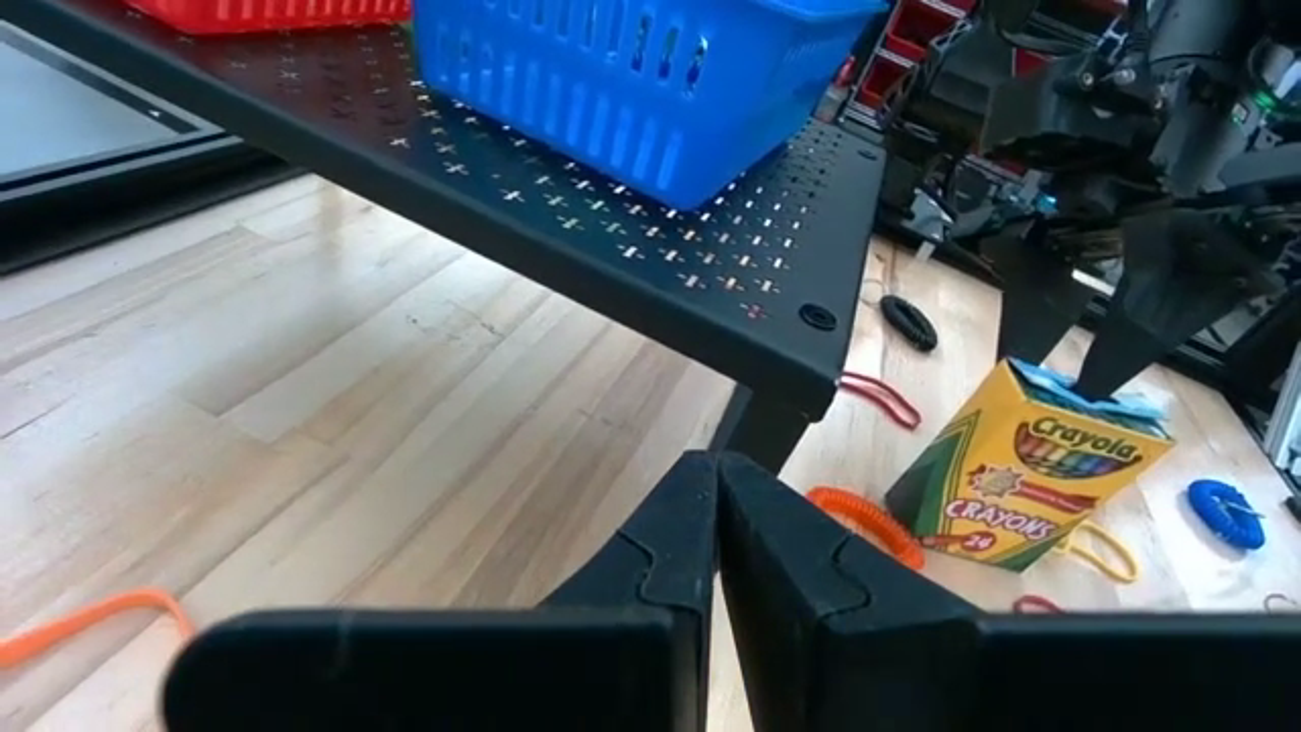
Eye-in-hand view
Question: Give your best guess for how wide the crayon box is.
Answer: 96 mm

Question: From the camera's point of view, is the blue basket or the crayon box farther away?
Answer: the crayon box

